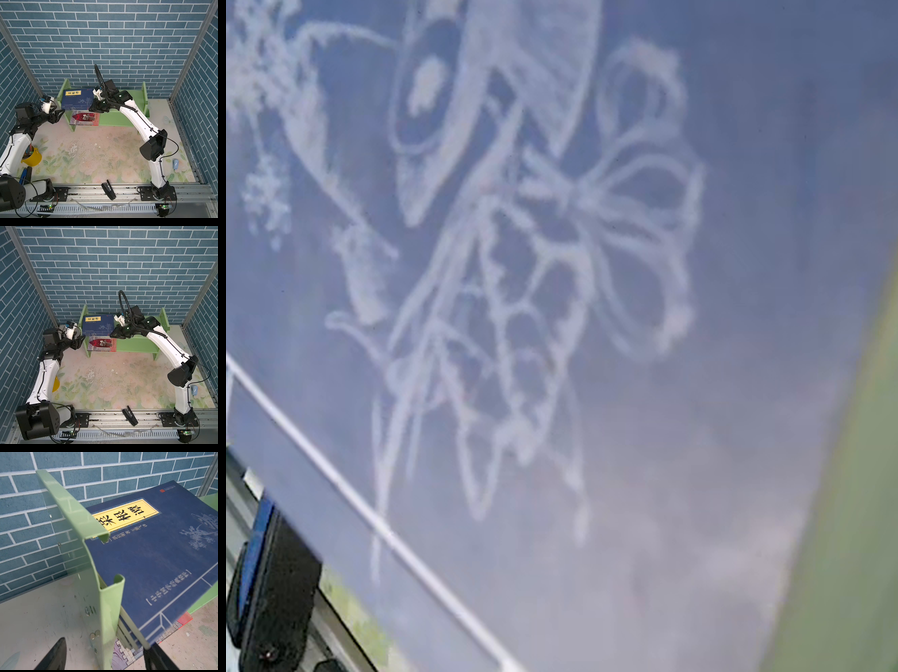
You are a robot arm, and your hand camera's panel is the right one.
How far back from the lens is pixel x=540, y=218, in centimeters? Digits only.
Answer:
6.7
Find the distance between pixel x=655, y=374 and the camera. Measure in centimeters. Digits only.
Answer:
6.2
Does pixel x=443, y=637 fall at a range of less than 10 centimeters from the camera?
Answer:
Yes.
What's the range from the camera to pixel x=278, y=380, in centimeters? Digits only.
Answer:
9.7
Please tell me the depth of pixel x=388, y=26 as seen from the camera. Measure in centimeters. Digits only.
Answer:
7.8
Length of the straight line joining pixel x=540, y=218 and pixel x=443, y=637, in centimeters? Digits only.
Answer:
3.7
